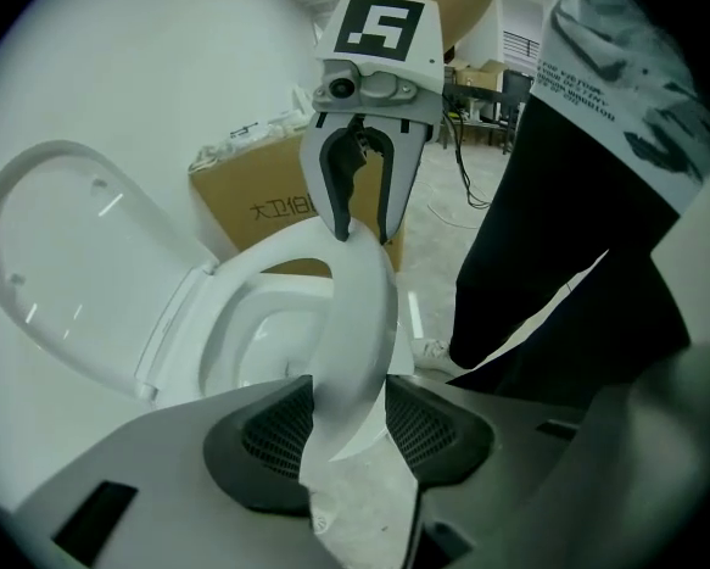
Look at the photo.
(1) i need the depth for pixel (401, 176)
A rough figure will do.
Solution: 125 mm or so.
(2) Is pixel (383, 456) nearer the camera than pixel (390, 168), or is it the reverse?
Solution: Pixel (390, 168) is the nearer one.
(3) Report the depth value at pixel (474, 167). A rough figure will do.
Solution: I'd estimate 1593 mm.
(4) Along the viewing direction, how far away is pixel (230, 182)? A rough figure will do.
Solution: It's about 547 mm away.
(5) What depth would a depth sensor at the camera report for pixel (214, 199)? A rough figure will do.
Solution: About 598 mm from the camera.
(6) Need depth of pixel (202, 282) from the camera. A rough figure will do.
Solution: Its depth is about 379 mm.
